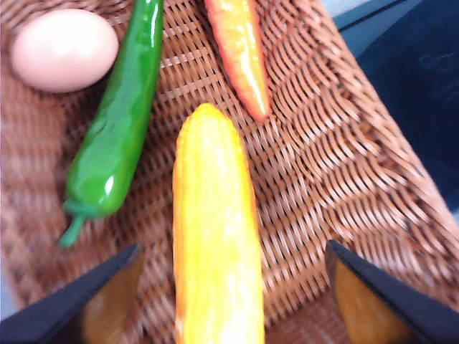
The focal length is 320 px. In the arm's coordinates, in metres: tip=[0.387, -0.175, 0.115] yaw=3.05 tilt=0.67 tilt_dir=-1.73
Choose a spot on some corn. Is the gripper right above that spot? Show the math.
Corn: at (216, 237)
Where the gripper would land: (233, 256)
Gap right in the image ≈ -0.009 m
Gap up in the image ≈ 0.009 m
Image right, in the arm's axes = (cos(yaw), sin(yaw)) = (cos(3.05), sin(3.05)) = (-0.996, 0.091)
Image up, in the arm's axes = (-sin(yaw), cos(yaw)) = (-0.091, -0.996)
Move = gap right × image right + gap up × image up = -0.009 × (-0.996, 0.091) + 0.009 × (-0.091, -0.996) = (0.008, -0.010) m
New position = tip + move = (0.387, -0.175) + (0.008, -0.010) = (0.395, -0.185) m
Length of the move = √(0.008² + (-0.010)²) = 0.013 m
Lined up (within 0.02 m)? 0.013 < 0.02, so yes
